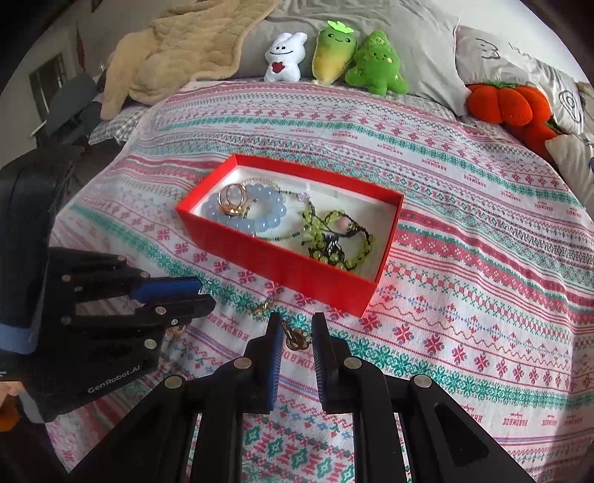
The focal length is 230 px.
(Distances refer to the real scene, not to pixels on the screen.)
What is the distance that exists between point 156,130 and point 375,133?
53.7 centimetres

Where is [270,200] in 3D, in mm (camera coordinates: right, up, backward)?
(-25, 54, -196)

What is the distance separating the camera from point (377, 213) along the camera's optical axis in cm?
18.3

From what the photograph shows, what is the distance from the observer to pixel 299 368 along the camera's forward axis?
153 millimetres

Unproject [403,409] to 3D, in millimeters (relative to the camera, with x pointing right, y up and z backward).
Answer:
(37, -51, -61)

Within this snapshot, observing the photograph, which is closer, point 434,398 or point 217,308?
point 434,398

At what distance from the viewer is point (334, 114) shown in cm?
33.2

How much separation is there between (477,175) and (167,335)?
446 mm

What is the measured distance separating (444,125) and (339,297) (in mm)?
378

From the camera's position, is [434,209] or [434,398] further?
[434,209]

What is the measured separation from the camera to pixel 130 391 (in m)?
0.133

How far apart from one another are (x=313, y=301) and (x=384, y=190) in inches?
4.36

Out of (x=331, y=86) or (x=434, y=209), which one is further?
(x=331, y=86)

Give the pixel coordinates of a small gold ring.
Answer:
(295, 340)

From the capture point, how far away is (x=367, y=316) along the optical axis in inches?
6.89

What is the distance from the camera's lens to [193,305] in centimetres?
14.6

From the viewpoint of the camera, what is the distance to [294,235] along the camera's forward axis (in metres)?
0.175

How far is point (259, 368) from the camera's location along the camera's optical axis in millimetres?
77
